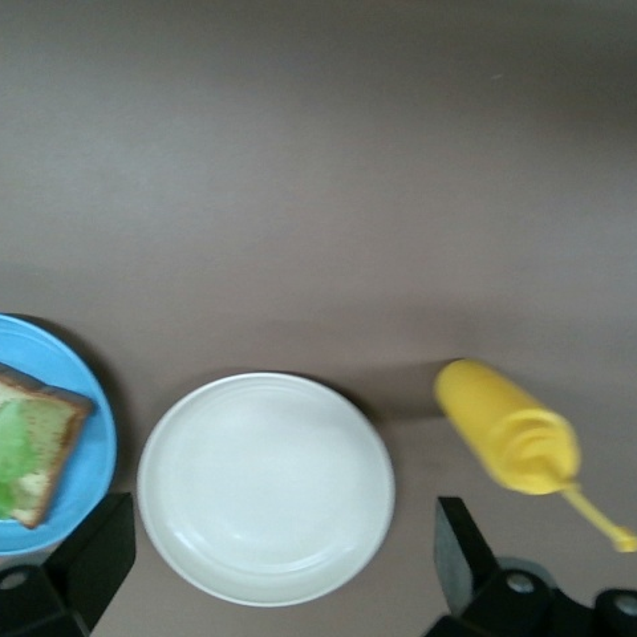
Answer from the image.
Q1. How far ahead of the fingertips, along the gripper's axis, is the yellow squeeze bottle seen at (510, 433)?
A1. Around 11.7cm.

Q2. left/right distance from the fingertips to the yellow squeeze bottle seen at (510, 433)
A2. 11.5cm to the right.

